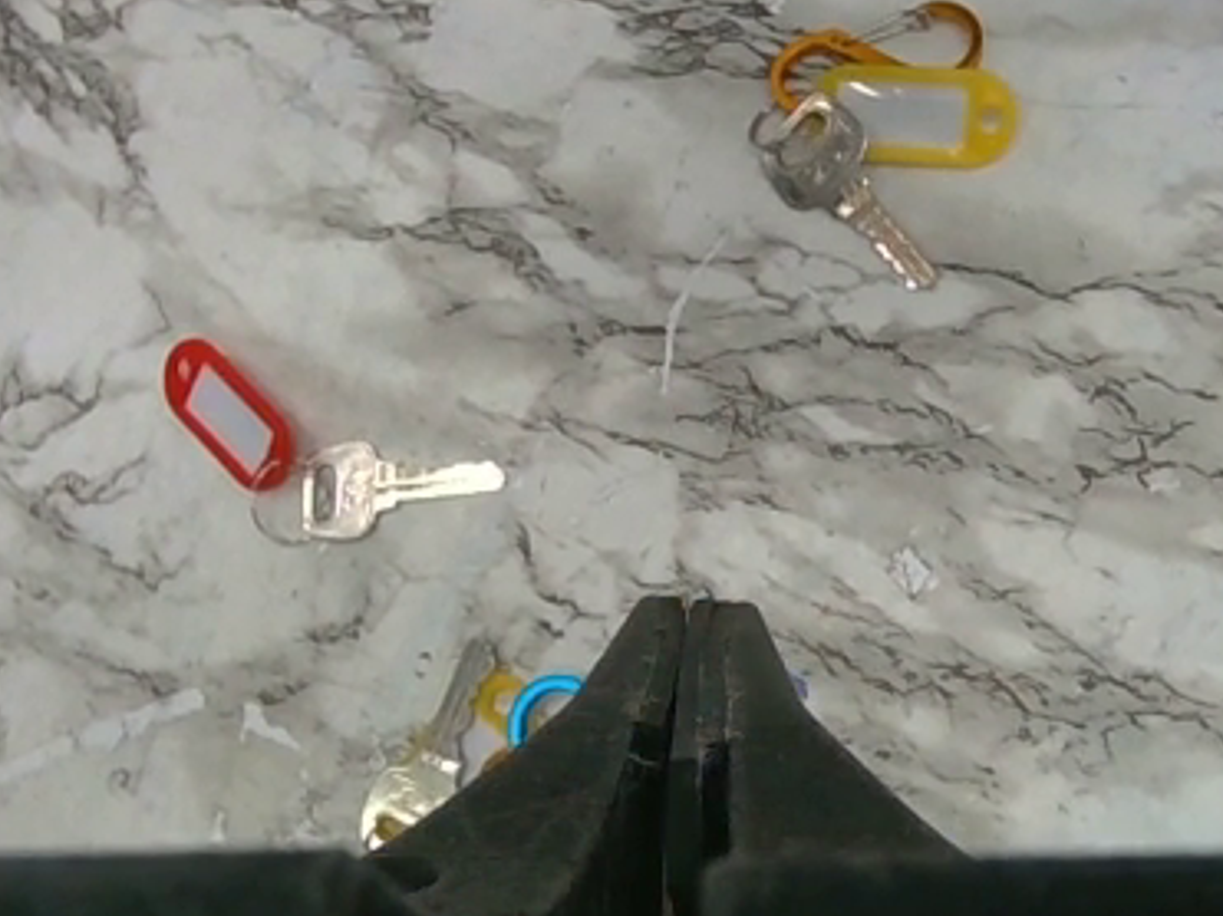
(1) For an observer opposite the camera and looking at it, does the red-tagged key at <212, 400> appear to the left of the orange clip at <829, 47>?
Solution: no
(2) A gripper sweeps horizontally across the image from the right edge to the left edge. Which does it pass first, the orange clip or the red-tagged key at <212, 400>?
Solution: the orange clip
